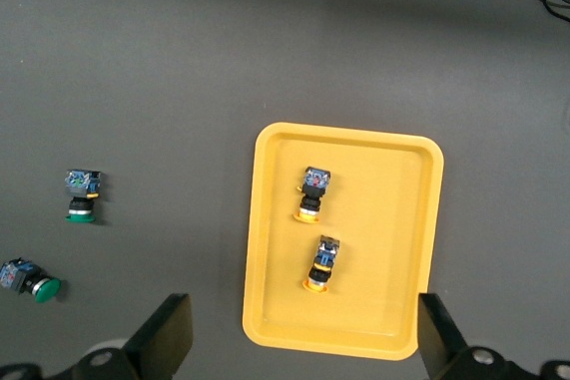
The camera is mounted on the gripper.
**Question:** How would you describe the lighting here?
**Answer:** Soft, even and slightly dim

**Question:** Teleop here, how wide is the yellow tray at 390,190 so I can set the jaws in mm?
**Answer:** ~270 millimetres

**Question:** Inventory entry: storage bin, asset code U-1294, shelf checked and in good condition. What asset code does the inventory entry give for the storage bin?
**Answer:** The asset code given is U-1294.

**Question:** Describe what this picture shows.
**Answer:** Seen from above, small items with dark bodies and coloured ends lie on a grey surface, some inside a yellow tray and some to its left, with dark gripper fingers at the bottom edge.

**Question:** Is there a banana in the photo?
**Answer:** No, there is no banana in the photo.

